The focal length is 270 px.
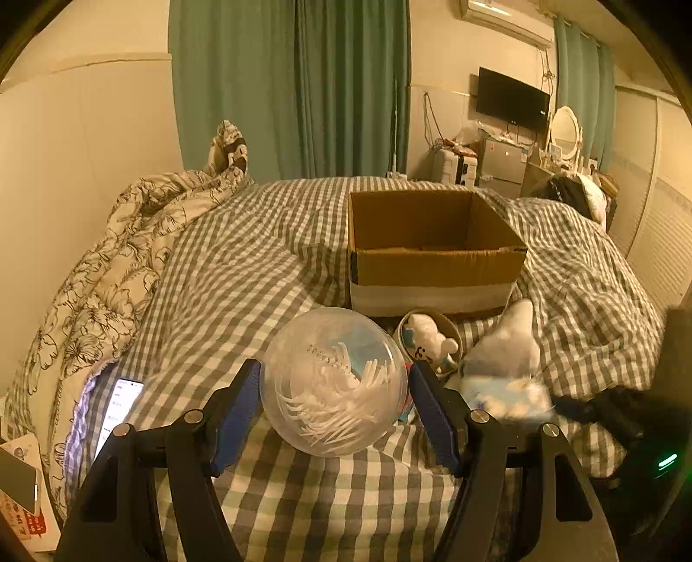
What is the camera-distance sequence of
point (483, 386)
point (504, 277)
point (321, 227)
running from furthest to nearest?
1. point (321, 227)
2. point (504, 277)
3. point (483, 386)

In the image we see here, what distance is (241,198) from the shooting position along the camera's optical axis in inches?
21.85

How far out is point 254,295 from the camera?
255 millimetres

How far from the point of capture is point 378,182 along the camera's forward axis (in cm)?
65.6

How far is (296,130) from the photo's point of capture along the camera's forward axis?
6.247 ft

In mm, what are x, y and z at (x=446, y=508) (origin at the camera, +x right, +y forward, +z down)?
(73, 123, 140)

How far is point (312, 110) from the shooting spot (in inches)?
72.54

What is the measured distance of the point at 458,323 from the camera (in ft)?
1.047

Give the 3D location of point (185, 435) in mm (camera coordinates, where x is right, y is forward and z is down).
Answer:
(-45, 63, 42)

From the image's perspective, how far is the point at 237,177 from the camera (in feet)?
1.641

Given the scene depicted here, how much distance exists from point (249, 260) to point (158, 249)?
0.189 metres

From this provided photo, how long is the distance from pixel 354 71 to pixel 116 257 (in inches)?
87.69

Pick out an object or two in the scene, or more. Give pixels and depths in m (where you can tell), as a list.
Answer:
- small white plush (432, 341): 0.264 m
- open cardboard box (432, 255): 0.254 m
- lit phone (119, 410)

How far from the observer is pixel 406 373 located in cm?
11.2

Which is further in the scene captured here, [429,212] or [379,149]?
[379,149]

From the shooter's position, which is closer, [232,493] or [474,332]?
[232,493]

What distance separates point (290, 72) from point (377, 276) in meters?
2.162

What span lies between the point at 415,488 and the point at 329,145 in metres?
2.375
